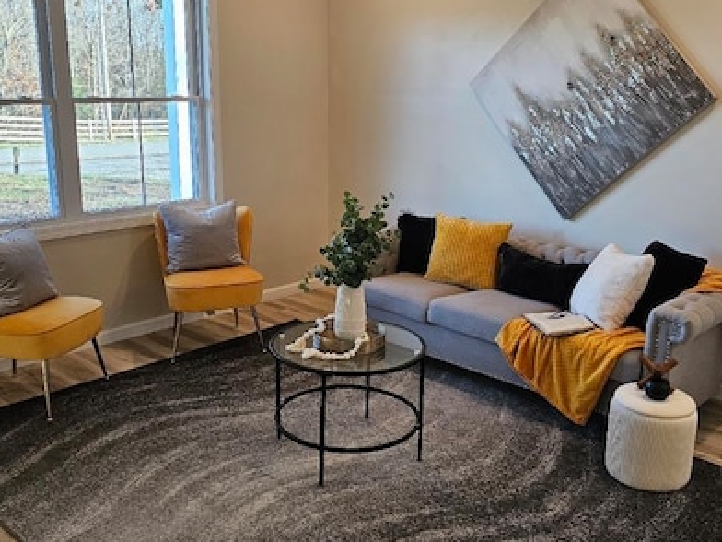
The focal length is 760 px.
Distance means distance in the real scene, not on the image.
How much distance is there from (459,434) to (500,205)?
1672 mm

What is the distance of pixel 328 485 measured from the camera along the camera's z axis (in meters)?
2.96

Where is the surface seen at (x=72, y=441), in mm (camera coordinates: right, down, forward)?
(-1249, 738, 3293)

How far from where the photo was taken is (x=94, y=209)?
14.4 ft

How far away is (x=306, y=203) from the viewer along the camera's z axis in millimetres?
5445

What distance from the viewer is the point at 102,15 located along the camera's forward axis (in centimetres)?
426

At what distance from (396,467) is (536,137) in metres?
2.12

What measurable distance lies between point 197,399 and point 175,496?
872 millimetres

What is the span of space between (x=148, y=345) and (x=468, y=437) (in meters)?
2.07

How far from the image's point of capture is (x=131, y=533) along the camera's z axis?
2.65m

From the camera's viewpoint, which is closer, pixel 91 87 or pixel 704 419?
pixel 704 419

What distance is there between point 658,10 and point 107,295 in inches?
132

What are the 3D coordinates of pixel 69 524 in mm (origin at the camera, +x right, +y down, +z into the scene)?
(-1034, 897, 2693)

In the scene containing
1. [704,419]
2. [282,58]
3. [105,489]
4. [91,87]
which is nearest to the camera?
[105,489]

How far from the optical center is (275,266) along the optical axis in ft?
17.6

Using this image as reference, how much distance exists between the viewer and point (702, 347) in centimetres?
333

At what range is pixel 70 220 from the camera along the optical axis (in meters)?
4.25

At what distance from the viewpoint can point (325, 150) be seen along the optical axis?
216 inches

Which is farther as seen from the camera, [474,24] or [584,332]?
[474,24]

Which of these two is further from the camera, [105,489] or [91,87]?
[91,87]

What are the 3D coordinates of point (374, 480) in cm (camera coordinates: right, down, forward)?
(5, 83, 301)

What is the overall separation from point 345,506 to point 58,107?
8.81 feet

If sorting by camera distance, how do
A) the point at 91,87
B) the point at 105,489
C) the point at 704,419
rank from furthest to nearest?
1. the point at 91,87
2. the point at 704,419
3. the point at 105,489
